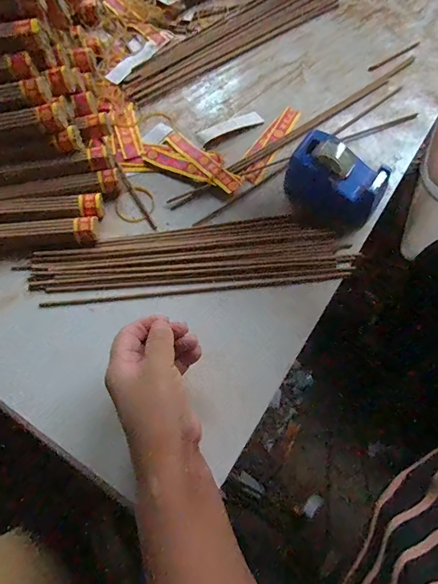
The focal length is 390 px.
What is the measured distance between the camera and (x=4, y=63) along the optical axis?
14.89 inches

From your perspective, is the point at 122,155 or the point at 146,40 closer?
the point at 122,155

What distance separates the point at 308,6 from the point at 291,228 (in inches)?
13.54

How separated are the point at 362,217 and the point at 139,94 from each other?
317 millimetres

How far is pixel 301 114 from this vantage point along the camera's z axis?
1.533ft

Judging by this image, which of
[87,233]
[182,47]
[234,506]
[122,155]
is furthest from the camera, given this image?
[234,506]

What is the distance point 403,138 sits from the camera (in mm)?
450

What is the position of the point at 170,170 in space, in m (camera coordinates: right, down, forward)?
(-0.056, -0.140, 0.447)

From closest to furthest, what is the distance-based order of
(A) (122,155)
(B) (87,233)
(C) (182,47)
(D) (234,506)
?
(B) (87,233), (A) (122,155), (C) (182,47), (D) (234,506)

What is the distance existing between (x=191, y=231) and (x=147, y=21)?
1.080ft

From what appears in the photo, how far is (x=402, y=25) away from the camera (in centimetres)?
50.5

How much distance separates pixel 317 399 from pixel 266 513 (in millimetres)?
225

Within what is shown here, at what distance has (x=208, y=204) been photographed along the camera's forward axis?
0.430 meters

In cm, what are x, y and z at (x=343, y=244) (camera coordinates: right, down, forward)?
(12.8, -4.9, 40.3)

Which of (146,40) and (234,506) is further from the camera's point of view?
(234,506)

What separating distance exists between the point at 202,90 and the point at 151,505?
45.6 centimetres

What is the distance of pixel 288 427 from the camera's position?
2.483ft

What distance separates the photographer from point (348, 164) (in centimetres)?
39.0

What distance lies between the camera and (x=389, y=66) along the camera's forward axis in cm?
48.7

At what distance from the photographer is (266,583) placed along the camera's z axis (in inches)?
25.14

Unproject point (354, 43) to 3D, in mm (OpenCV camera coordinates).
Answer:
(174, -320, 502)

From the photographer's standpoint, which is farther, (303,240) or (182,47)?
(182,47)

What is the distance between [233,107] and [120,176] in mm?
163
